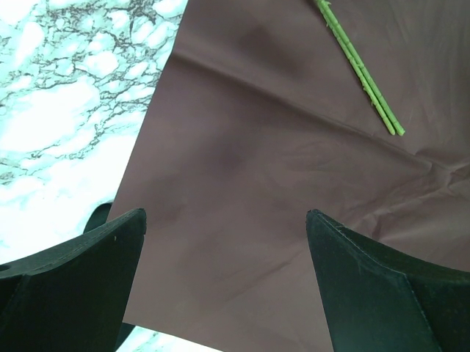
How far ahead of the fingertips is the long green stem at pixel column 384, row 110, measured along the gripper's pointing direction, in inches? 7.2
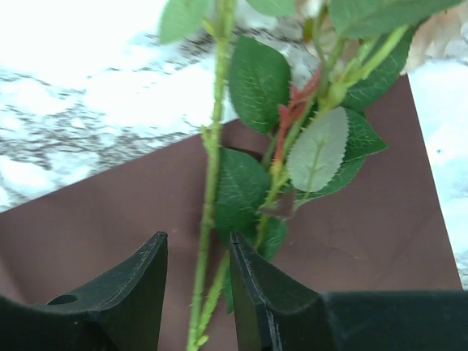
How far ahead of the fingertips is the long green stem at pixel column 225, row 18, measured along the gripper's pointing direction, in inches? 3.2
